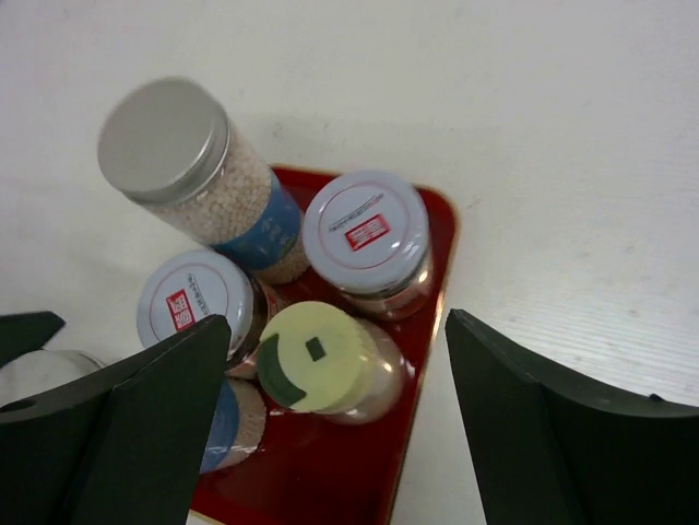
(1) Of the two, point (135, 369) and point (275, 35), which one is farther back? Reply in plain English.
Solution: Probably point (275, 35).
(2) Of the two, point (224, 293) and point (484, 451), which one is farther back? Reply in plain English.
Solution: Probably point (224, 293).
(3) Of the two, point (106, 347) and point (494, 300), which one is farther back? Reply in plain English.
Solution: Probably point (106, 347).
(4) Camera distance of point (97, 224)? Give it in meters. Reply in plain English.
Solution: Roughly 0.374 m.
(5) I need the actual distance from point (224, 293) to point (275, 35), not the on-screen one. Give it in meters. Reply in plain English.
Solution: It comes to 0.293 m.
